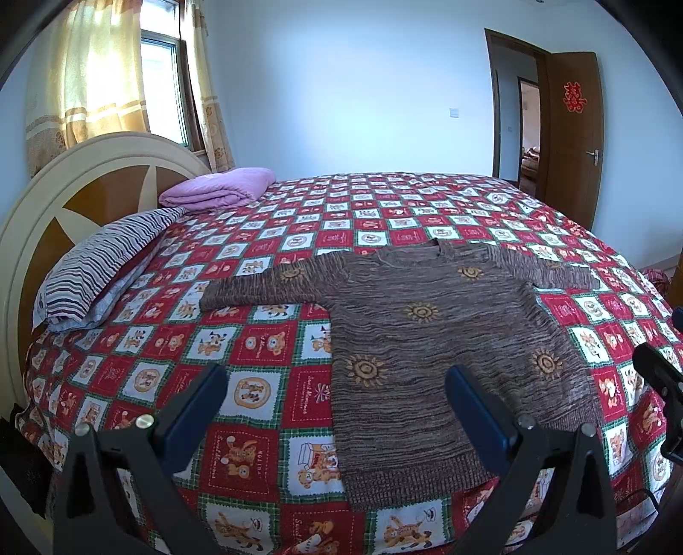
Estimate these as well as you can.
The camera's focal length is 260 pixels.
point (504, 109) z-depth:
107.9 inches
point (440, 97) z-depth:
68.5 inches
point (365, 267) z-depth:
21.6 inches
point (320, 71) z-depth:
65.5 inches
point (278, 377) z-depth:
13.3 inches
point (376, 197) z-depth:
38.2 inches
